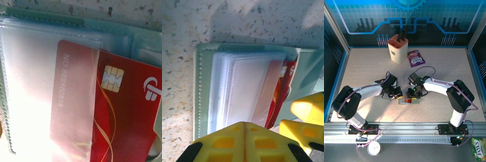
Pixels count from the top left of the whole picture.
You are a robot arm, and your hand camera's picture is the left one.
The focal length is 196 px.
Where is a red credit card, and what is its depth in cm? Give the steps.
Pixel: (122, 133)
Opposite edges: (93, 122), (155, 134)
Size in the image = sqrt((155 - 93)**2 + (134 - 122)**2) = 63 px
Physical size ~ 3.0 cm
Depth = focal length * physical size / size in the image = 196 * 3.0 / 63 = 9.3 cm
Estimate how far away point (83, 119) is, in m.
0.100
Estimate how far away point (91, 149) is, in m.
0.106
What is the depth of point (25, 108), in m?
0.113
